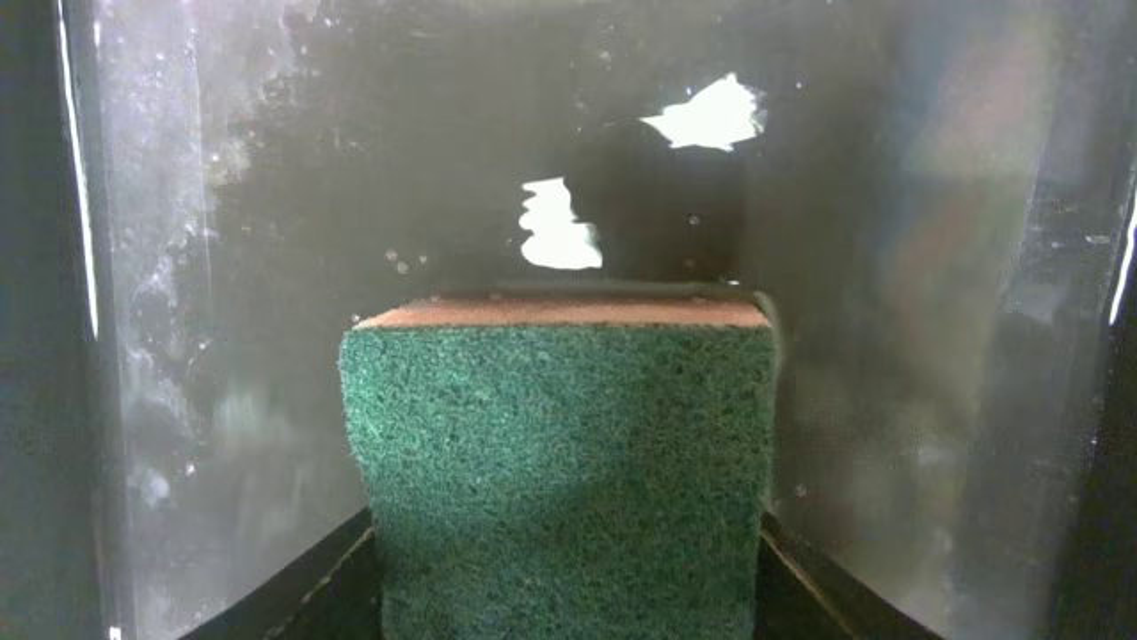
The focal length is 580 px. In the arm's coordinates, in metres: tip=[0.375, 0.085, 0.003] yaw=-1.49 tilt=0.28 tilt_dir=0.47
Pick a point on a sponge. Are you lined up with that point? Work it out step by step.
Sponge: at (558, 420)
Where the gripper would land: (562, 529)
Gap right in the image ≈ 0.002 m
Gap up in the image ≈ 0.026 m
Image right, in the arm's axes = (cos(yaw), sin(yaw)) = (cos(-1.49), sin(-1.49)) = (0.081, -0.997)
Image up, in the arm's axes = (-sin(yaw), cos(yaw)) = (0.997, 0.081)
Move = gap right · image right + gap up · image up = 0.002 · (0.081, -0.997) + 0.026 · (0.997, 0.081) = (0.026, 0.000) m
New position = tip + move = (0.375, 0.085) + (0.026, 0.000) = (0.401, 0.085) m
Length of the move = √(0.026² + 0.000²) = 0.026 m
Lined up (within 0.02 m)? 0.026 ≥ 0.02, so no
